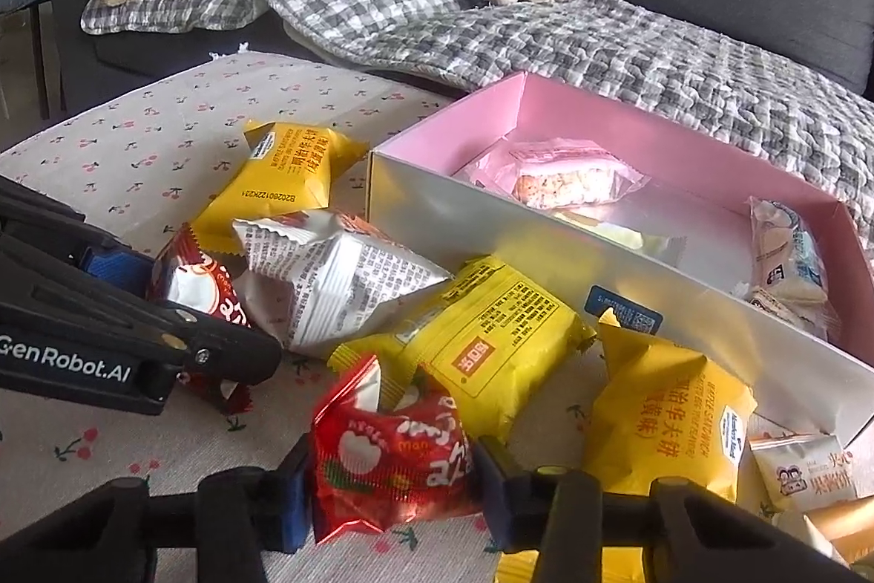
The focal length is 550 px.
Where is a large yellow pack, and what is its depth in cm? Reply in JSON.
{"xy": [491, 333], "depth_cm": 18.6}
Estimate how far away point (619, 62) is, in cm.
39.4
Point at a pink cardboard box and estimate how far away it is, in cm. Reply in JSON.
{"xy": [809, 383], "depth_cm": 17.7}
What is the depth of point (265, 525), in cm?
9.4
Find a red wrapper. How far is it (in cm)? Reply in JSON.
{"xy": [388, 470], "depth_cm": 11.6}
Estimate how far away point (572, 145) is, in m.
0.305
